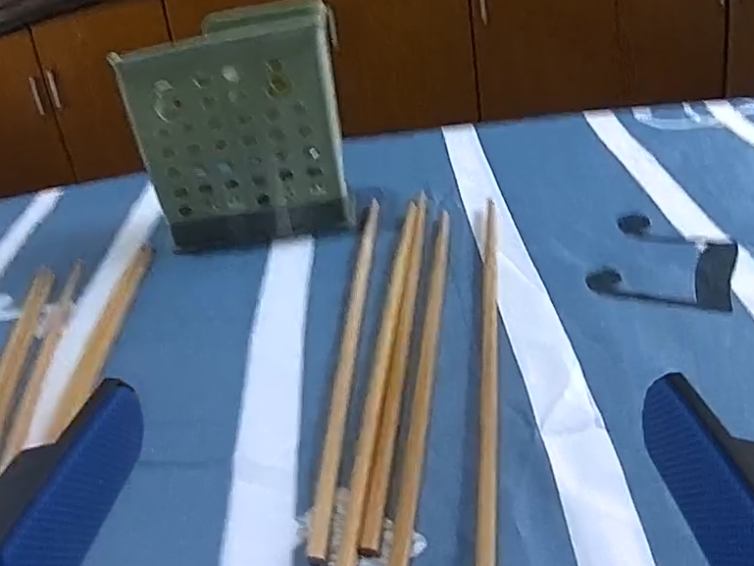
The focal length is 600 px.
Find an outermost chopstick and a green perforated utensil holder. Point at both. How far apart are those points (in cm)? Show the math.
Outermost chopstick: pixel (319, 536), depth ≈ 19.8 cm
Green perforated utensil holder: pixel (231, 110), depth ≈ 34.7 cm
Gap in the image plane ≈ 19.3 cm
Depth gap = 34.7 - 19.8 = 14.9 cm
Total distance = √(gap in the image plane² + depth gap²) = √(19.3² + 14.9²) = 24.4 cm
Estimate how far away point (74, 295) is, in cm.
36.2
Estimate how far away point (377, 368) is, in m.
0.273
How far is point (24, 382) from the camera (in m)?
0.287
